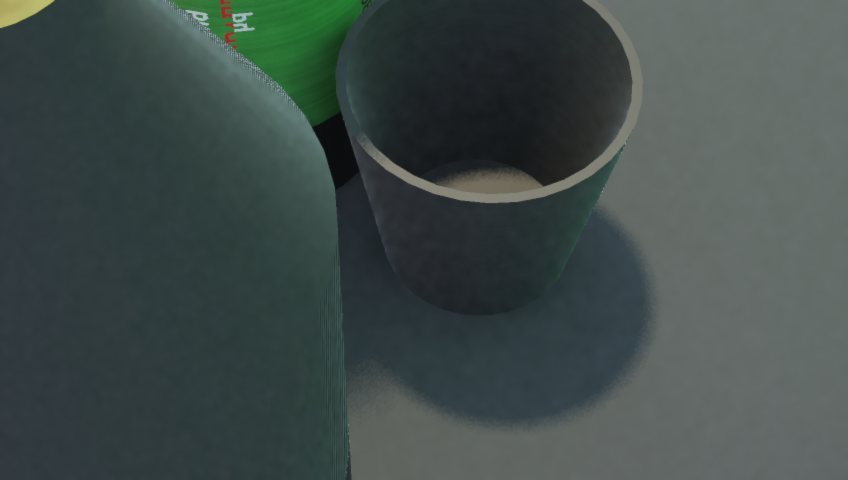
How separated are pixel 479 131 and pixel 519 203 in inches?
3.83

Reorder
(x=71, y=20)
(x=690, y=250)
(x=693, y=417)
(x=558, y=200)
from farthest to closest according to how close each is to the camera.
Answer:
(x=690, y=250)
(x=693, y=417)
(x=558, y=200)
(x=71, y=20)

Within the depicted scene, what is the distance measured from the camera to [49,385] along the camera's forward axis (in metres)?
0.223

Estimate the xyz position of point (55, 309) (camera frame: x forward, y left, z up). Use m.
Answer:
(0.217, 0.049, -0.009)

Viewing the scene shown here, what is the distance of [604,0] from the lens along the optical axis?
59.2 centimetres

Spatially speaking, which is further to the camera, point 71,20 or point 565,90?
point 565,90

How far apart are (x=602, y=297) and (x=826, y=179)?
9.2 cm

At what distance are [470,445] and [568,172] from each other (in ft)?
0.313

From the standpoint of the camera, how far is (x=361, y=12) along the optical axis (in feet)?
1.592

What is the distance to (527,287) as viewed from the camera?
0.504 m

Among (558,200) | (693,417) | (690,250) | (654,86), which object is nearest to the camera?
(558,200)

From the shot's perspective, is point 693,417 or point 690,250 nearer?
point 693,417

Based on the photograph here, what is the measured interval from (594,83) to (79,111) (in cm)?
30.4

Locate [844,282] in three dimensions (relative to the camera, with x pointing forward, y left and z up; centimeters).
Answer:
(52.6, -13.6, -1.4)

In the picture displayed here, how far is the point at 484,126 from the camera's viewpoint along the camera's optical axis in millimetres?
535

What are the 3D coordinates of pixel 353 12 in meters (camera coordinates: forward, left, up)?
(0.480, 0.021, 0.067)

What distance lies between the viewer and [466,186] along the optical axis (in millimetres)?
540

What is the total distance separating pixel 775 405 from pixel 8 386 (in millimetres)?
325

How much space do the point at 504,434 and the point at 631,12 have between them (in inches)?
7.00

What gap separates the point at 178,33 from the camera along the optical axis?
227mm

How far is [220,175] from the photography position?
0.228m

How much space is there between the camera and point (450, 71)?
516 mm

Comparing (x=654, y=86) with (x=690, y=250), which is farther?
(x=654, y=86)
